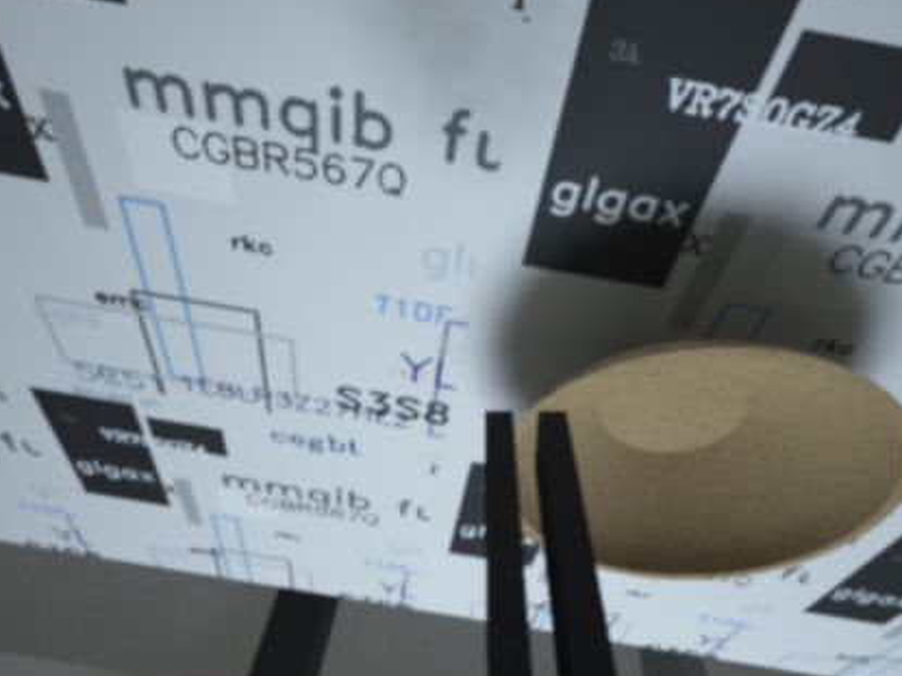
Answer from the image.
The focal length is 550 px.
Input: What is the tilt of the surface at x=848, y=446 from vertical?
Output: 44 degrees
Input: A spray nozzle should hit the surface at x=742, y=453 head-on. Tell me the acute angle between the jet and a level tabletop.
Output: 52 degrees
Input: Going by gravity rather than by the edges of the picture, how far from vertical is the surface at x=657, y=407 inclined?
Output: 90 degrees
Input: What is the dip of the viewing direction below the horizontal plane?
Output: 46 degrees
